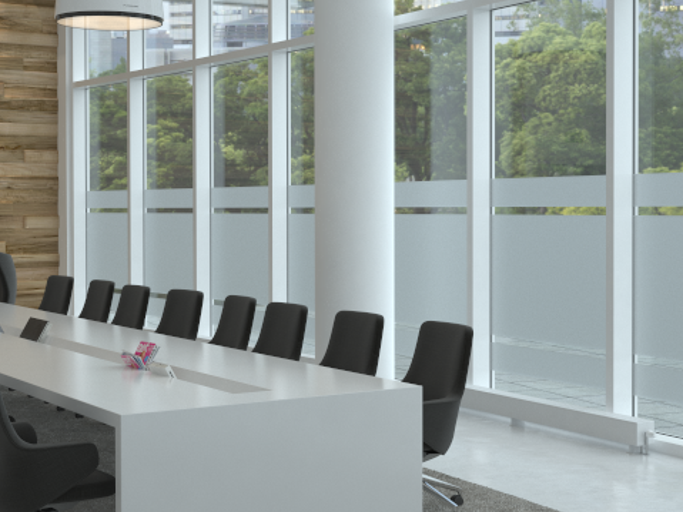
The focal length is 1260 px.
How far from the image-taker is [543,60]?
30.5ft

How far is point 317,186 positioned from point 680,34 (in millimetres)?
3392

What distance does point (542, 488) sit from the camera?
7103mm

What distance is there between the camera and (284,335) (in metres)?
7.92

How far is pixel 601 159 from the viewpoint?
8798mm

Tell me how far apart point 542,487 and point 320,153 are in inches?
159

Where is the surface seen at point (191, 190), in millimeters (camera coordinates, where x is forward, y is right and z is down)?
(14202, -1679, -738)

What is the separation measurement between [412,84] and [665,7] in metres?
2.96

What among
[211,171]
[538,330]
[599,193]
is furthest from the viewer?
[211,171]

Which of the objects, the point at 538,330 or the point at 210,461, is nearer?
the point at 210,461

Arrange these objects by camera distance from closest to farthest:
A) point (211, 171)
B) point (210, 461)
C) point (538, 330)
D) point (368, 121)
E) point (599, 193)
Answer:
point (210, 461)
point (599, 193)
point (538, 330)
point (368, 121)
point (211, 171)

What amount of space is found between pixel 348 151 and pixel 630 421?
11.0 feet

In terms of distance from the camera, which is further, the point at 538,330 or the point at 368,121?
the point at 368,121

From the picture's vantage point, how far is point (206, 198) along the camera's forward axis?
1386 cm

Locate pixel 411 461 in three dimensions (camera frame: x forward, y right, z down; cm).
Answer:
(590, 33, 95)

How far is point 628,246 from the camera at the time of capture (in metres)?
8.52

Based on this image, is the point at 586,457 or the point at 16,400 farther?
the point at 16,400

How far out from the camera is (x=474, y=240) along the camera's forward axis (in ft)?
32.3

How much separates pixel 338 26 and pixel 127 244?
6.20m

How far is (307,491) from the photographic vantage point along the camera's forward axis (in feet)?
18.4

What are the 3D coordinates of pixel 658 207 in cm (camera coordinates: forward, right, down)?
(833, 209, -32)

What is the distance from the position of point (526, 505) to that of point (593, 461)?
136 cm

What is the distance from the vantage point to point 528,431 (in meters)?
8.91
